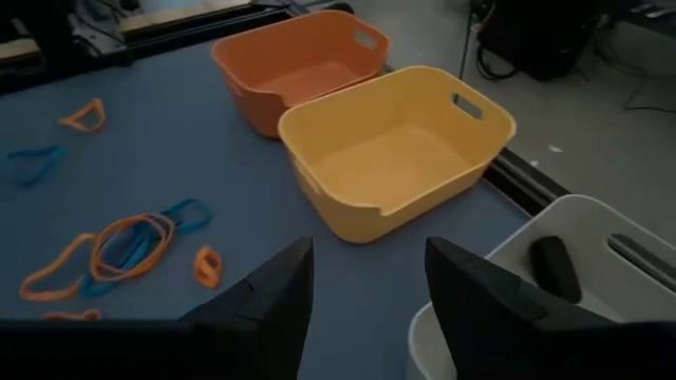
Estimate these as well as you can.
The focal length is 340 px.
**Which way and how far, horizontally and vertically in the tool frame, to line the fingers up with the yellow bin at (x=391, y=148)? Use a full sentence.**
Move the gripper 4.9 cm to the right and 4.1 cm down.

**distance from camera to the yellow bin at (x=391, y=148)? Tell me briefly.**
Looks like 41.2 cm.

